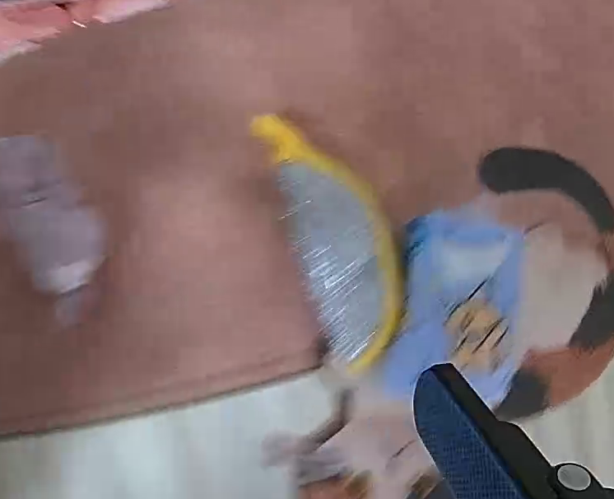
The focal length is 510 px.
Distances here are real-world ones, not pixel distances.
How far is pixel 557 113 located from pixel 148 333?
0.297 m

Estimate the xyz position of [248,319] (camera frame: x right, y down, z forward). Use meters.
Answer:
(-0.031, 0.038, 0.271)

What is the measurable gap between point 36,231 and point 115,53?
0.128m

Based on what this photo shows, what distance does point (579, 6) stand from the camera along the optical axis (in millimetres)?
329

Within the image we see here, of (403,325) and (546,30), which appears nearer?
(403,325)

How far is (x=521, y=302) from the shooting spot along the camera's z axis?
0.288m

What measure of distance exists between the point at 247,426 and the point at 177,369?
50 mm

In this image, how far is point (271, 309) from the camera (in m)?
0.273

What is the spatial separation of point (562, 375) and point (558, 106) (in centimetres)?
17.4

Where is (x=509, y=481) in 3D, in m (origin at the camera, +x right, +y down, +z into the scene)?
(0.036, 0.039, 0.075)

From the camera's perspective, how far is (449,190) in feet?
0.964

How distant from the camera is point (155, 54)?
0.942 ft

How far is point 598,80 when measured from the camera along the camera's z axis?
320mm

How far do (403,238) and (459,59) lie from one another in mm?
135

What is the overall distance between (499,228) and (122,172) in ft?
0.695

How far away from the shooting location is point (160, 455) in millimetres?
255

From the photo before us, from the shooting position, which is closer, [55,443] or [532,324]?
[55,443]

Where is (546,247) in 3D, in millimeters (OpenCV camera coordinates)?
(153, 1, 295)

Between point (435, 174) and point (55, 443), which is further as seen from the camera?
point (435, 174)

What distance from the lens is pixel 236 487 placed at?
0.258 metres

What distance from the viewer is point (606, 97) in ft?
1.043
